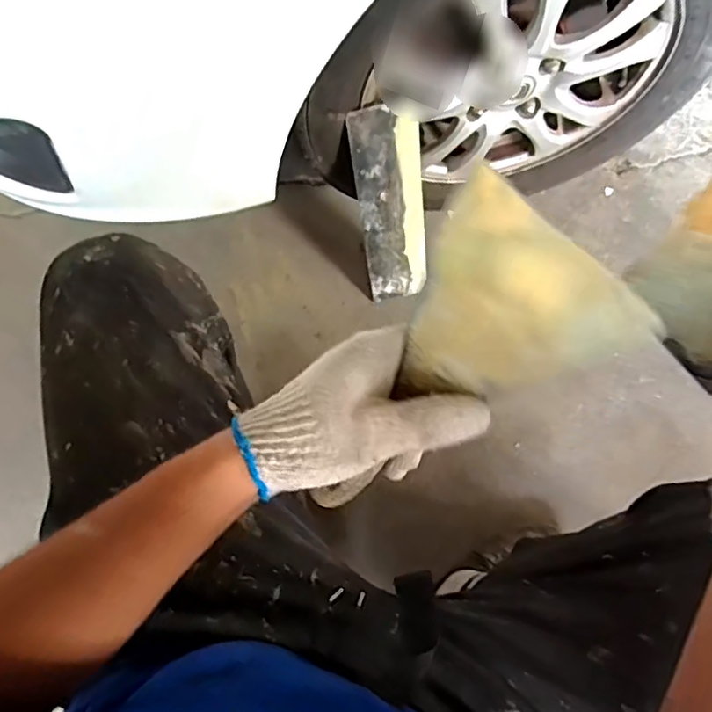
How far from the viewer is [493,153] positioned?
2.966 feet

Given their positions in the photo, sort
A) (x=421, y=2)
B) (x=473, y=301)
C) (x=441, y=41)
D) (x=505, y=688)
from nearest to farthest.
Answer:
1. (x=473, y=301)
2. (x=505, y=688)
3. (x=421, y=2)
4. (x=441, y=41)

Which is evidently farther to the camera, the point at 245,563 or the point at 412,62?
the point at 412,62

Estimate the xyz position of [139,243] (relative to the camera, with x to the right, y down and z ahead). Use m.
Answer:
(-0.186, -0.097, 0.507)

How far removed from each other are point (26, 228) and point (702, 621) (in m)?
1.108

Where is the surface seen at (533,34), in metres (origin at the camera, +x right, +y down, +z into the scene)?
(0.193, -0.351, 0.644)

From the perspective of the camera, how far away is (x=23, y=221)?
1.023 meters

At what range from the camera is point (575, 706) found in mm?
416

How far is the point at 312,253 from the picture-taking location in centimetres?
98.4

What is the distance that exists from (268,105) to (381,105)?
0.649 feet

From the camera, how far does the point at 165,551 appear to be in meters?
0.320

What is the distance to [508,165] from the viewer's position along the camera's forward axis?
895 millimetres

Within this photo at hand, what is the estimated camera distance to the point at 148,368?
1.532 feet

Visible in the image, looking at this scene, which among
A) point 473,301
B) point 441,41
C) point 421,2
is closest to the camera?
point 473,301

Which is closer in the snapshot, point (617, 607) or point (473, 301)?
point (473, 301)

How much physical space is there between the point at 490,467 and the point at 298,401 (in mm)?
644

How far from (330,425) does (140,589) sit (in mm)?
143

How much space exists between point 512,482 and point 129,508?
2.172 ft

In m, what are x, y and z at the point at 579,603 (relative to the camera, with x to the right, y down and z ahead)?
(0.170, 0.188, 0.448)

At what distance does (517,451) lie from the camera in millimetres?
873

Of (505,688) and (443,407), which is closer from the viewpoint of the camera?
(443,407)

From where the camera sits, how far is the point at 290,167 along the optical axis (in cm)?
100.0

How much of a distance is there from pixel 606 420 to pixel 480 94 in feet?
1.596
